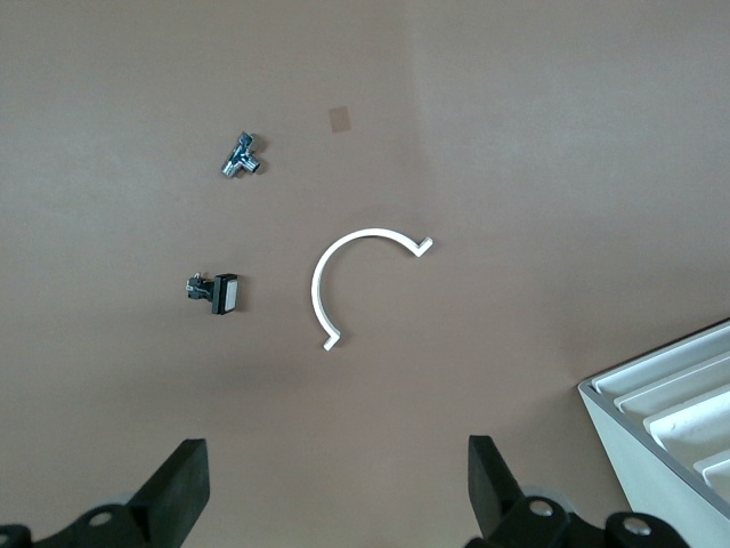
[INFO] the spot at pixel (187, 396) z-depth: 24.3 inches.
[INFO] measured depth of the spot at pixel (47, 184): 22.7 inches.
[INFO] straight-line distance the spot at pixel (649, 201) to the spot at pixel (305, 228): 17.6 inches.
